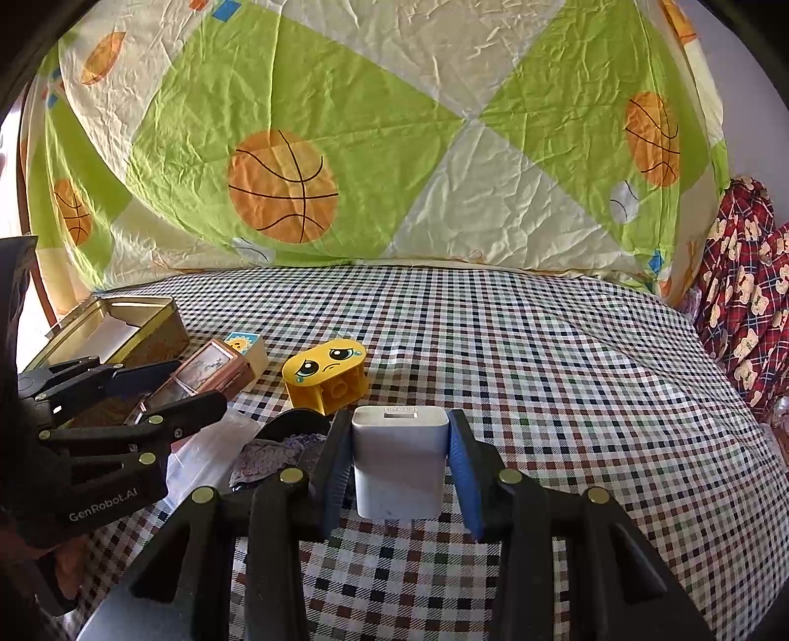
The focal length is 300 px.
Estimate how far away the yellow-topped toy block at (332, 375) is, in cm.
20.2
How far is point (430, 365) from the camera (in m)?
0.244
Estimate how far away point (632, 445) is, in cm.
16.5
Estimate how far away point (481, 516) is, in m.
0.066
